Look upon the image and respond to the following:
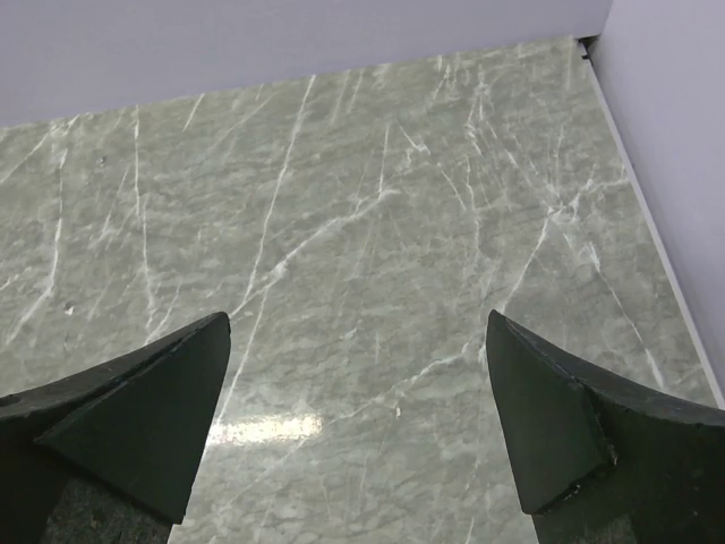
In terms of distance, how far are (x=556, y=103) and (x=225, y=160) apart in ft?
1.279

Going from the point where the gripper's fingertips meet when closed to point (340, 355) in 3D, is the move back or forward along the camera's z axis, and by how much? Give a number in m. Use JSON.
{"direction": "forward", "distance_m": 0.266}

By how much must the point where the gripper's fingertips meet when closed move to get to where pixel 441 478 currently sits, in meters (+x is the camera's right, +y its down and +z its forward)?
(0.062, 0.152, 0.213)

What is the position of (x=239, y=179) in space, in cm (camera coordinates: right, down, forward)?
(-15.3, -10.4, 51.6)

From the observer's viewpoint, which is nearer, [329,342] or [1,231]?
[329,342]

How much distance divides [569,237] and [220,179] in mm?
387

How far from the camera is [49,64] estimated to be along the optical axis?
535mm

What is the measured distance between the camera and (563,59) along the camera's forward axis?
52.9cm

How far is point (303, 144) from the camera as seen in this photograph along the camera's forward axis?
1.724ft

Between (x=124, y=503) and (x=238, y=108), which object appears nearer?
(x=124, y=503)

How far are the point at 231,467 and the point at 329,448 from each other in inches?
3.44

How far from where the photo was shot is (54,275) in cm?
49.3

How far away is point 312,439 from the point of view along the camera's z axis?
1.271 ft

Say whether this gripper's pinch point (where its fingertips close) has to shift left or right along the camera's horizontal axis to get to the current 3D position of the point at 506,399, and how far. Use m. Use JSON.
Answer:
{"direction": "right", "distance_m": 0.044}

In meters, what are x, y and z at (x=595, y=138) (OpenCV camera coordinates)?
(0.242, -0.141, 0.478)

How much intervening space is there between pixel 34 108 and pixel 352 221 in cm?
47.5

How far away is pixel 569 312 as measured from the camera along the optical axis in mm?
405

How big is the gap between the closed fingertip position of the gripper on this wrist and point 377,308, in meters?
0.281

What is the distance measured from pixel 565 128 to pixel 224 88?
0.425m

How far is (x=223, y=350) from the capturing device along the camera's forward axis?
144 mm

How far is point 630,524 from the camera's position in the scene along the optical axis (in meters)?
0.070

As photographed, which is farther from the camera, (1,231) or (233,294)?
(1,231)

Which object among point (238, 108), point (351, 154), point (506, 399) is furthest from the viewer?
point (238, 108)

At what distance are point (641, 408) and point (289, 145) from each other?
1.659ft

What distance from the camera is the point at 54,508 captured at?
7.0 cm

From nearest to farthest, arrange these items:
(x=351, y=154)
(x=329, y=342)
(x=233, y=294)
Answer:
(x=329, y=342) < (x=233, y=294) < (x=351, y=154)

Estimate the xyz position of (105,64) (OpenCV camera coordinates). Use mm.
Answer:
(-325, -252, 540)
